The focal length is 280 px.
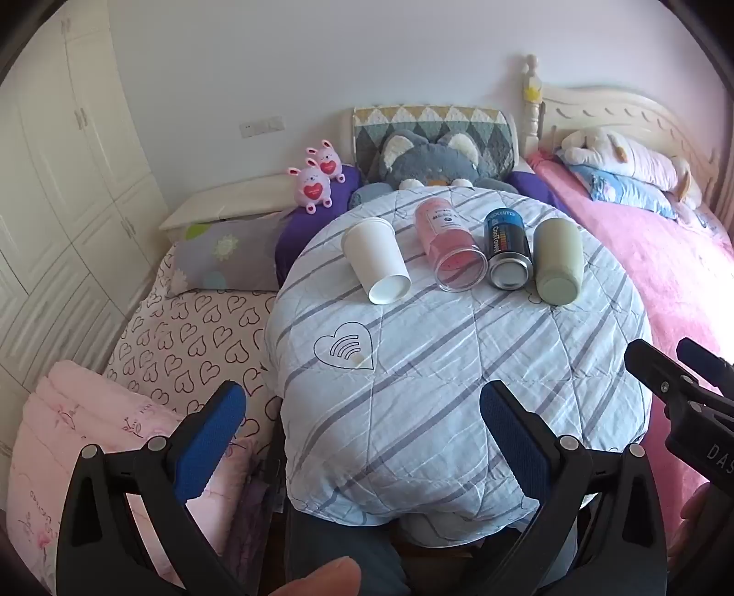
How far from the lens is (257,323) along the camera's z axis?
0.915m

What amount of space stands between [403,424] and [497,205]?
1.437ft

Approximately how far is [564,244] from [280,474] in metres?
0.911

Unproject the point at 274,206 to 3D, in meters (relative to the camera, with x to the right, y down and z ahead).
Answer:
(-0.369, -0.406, 1.124)

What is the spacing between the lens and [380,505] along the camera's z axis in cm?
24.5

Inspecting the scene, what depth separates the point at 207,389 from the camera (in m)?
0.763

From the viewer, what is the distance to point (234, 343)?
2.858ft

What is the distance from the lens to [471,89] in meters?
0.907

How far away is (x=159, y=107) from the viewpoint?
1.055 metres

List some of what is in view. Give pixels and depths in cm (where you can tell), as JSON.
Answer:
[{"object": "clear pink jar", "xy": [452, 248]}, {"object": "grey plush cat", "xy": [431, 161], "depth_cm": 89.6}, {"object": "white paper cup", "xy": [375, 260], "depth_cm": 31.8}, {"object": "pale green cup", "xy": [558, 260], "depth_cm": 27.2}, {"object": "dark blue can", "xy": [507, 250], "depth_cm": 29.8}, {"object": "striped cloth", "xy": [459, 367], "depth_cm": 26.7}]

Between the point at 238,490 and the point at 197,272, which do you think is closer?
the point at 238,490

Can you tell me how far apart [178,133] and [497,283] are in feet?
5.985

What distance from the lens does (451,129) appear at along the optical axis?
926 mm

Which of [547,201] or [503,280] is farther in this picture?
[547,201]

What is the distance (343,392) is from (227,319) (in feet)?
2.713

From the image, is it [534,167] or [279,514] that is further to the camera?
[534,167]

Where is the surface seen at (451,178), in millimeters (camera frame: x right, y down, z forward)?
(321, -439, 904)

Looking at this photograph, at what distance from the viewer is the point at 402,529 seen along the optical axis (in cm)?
34.7
